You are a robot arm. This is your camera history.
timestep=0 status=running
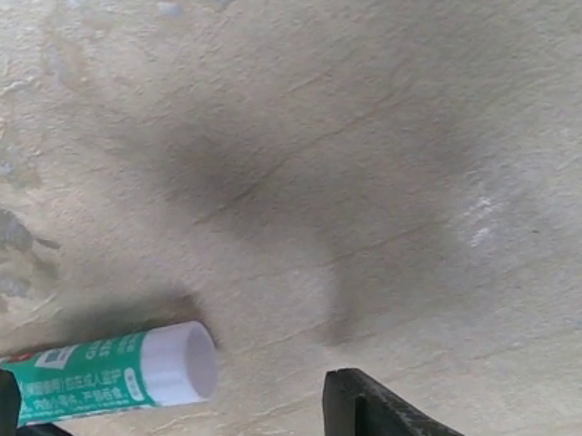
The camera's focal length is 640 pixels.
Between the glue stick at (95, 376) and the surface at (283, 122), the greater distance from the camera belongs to the glue stick at (95, 376).
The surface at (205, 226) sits 14.2 cm from the camera.
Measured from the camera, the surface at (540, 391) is 16.0 cm away.
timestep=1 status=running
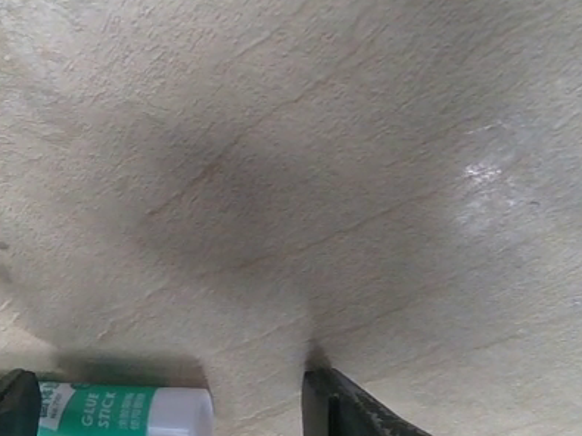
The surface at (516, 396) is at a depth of 14.7 cm.
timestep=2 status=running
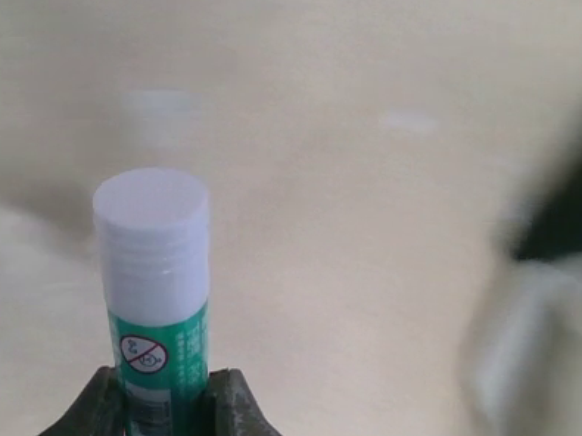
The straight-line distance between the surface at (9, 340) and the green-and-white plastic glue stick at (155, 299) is 10.3 cm.
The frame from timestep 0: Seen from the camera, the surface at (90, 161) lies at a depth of 13.4 cm.
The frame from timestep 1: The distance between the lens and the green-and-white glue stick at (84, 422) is 14.4 cm.
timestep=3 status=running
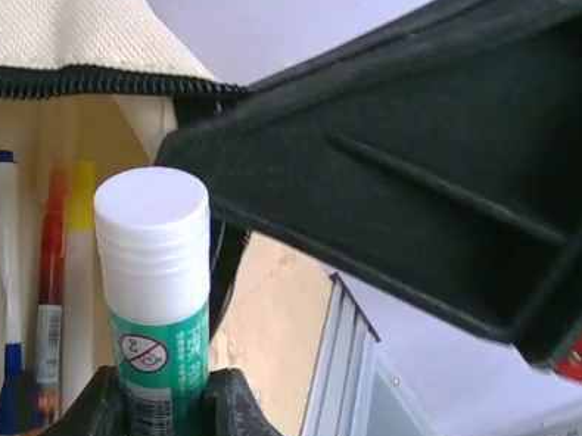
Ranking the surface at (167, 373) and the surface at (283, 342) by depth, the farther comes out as the surface at (283, 342).
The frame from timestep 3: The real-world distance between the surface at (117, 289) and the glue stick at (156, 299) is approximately 0.7 cm.
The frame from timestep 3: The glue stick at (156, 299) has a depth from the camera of 10.3 cm.
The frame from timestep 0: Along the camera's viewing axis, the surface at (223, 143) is 13.0 cm out.
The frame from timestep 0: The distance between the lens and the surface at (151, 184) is 13.7 cm.
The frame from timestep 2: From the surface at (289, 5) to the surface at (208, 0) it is 2.4 cm.
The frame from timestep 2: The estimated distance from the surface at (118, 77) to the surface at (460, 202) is 13.9 cm.
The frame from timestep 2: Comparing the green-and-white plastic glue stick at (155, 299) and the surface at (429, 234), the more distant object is the surface at (429, 234).
